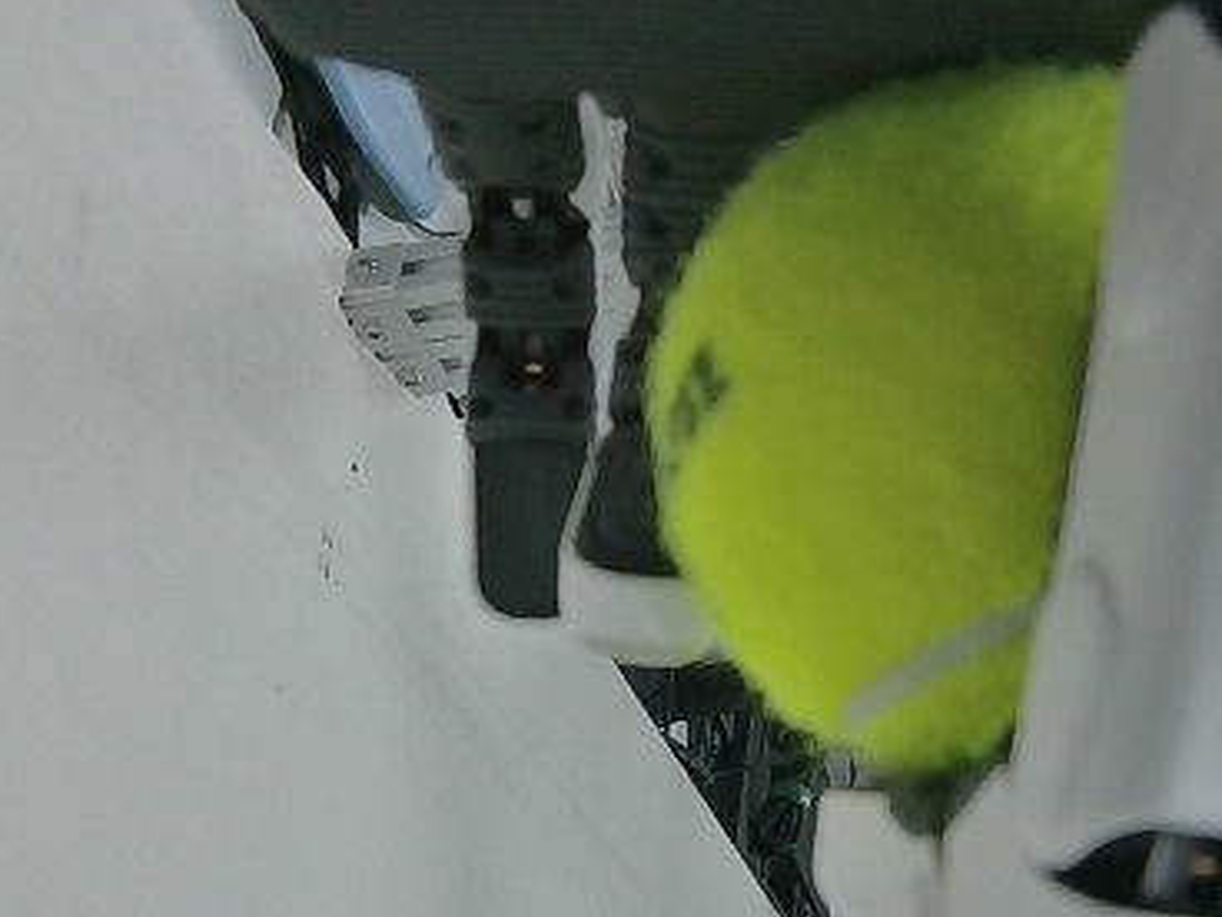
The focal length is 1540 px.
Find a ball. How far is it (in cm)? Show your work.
Pixel: (901, 407)
Endpoints: (812, 737), (908, 89)
Size in the image = √((908 - 812)² + (737 - 89)²) = 655 px
Real size ≈ 4.9 cm
Distance = focal length · real size / size in the image = 1540 · 4.9 / 655 = 11.5 cm
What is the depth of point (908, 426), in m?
0.108
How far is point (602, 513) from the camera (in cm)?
22.7
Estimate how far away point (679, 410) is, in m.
0.118
